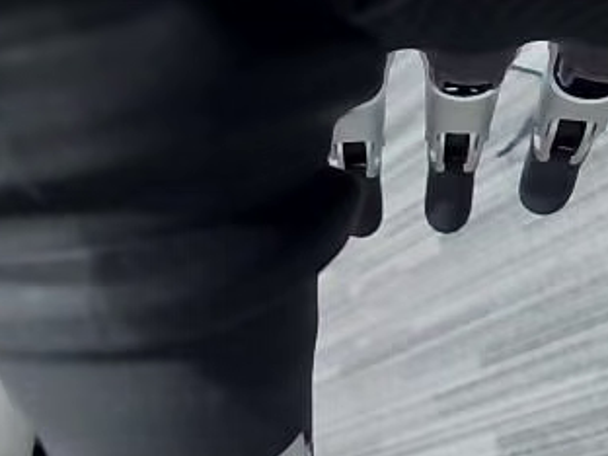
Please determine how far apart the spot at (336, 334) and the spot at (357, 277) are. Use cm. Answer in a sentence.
The distance is about 9.9 cm.
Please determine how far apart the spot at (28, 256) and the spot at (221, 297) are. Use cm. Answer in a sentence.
The distance is about 1.8 cm.
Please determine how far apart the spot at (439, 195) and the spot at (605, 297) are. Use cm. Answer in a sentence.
The distance is about 53.9 cm.
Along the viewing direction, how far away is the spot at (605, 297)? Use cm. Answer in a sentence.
It's 63.6 cm away.
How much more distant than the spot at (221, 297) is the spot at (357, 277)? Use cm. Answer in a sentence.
The spot at (357, 277) is farther by 88.8 cm.
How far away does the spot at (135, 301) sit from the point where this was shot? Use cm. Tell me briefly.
5.8 cm.
